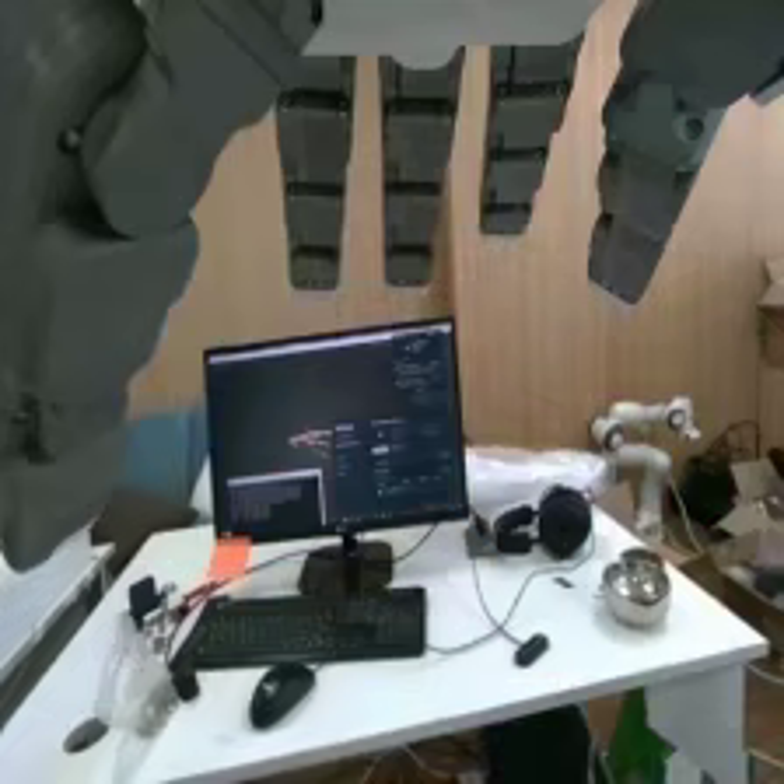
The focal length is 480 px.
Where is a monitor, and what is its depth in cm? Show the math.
Pixel: (337, 428)
Edge pixels: (211, 464), (462, 446)
Apparent span = √((462 − 211)² + (464 − 446)²) = 252 px
True span ≈ 53.8 cm
Depth = focal length × true span / apparent span = 480 × 53.8 / 252 = 102.5 cm
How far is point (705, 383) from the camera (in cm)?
300.9
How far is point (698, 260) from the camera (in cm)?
292.9
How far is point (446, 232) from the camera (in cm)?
272.6
